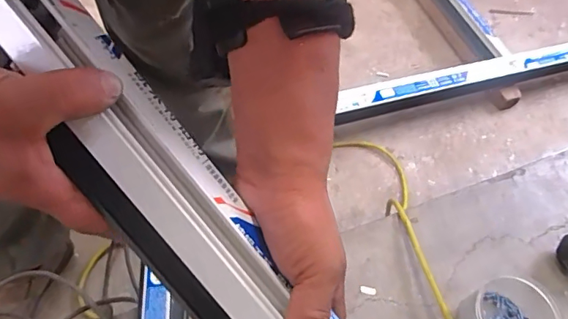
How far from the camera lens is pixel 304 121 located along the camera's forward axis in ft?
0.987

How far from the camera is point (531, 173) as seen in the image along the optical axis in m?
0.829

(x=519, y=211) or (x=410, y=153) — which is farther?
(x=410, y=153)

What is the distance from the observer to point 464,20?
55.40 inches

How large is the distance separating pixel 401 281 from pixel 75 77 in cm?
54.8

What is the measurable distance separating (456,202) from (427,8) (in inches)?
33.70

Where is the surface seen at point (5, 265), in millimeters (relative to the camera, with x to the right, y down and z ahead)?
(-441, 170, 789)

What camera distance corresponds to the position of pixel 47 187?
272 millimetres

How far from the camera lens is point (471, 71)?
1.268m

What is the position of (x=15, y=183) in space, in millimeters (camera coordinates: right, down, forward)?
(-140, 13, 262)

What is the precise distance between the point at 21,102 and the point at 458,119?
1.163 metres

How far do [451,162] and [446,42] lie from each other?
40.5 centimetres

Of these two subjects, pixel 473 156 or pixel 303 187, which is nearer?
pixel 303 187

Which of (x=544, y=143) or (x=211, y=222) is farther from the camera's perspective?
(x=544, y=143)

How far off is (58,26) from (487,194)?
69.3 cm

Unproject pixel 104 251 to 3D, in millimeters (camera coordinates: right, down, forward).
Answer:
(-342, 176, 946)

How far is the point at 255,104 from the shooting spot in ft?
1.014

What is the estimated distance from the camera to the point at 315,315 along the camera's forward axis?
28.5 centimetres

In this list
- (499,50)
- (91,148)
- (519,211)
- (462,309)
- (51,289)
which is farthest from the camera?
(499,50)

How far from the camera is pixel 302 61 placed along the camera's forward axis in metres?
0.294

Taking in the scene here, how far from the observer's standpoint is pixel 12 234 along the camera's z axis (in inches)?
31.33

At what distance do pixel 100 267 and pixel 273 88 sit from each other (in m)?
0.766

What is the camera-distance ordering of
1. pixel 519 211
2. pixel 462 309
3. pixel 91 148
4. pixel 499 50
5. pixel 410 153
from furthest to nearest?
pixel 499 50 > pixel 410 153 > pixel 519 211 > pixel 462 309 > pixel 91 148
